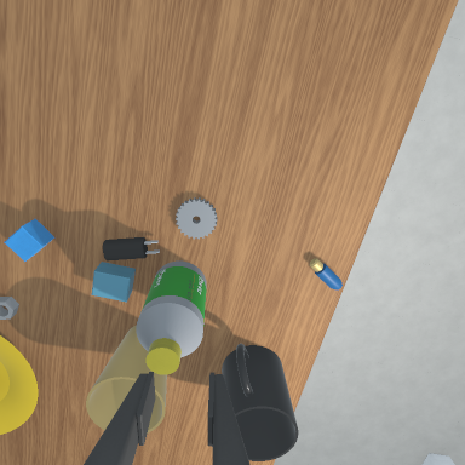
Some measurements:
jaw tip to the block located at x=113, y=281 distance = 26 cm
the plug located at x=326, y=274 distance from fingertips = 29 cm
offset from gripper axis to the cup located at x=118, y=389 = 11 cm left, 19 cm down
forward reach from the fingertips to the block located at x=29, y=240 = 22 cm
end effector lateral offset to the plug located at x=127, y=248 = 9 cm left
sideways offset of the mug located at x=263, y=391 from fingertips = 7 cm right
which closer to hand, the gear or the point at x=92, y=248 = the gear
sideways alignment to the block located at x=29, y=240 = 20 cm left
